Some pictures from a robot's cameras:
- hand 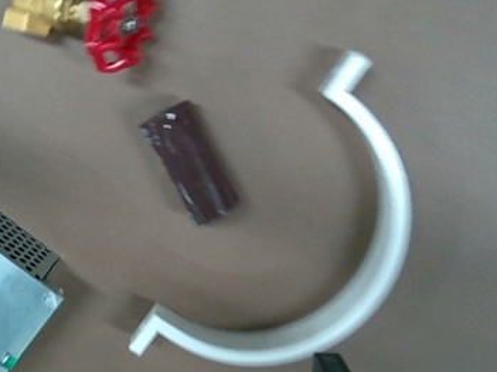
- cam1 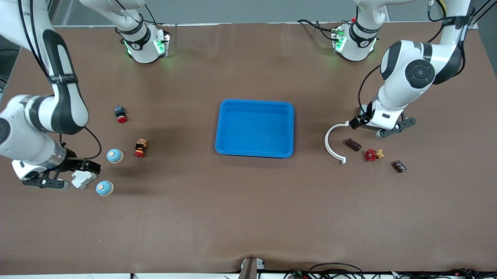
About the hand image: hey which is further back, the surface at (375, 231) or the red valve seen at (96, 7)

the surface at (375, 231)

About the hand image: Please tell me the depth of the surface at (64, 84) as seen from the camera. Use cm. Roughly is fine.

29cm

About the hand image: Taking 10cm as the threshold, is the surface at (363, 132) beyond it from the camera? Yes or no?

yes

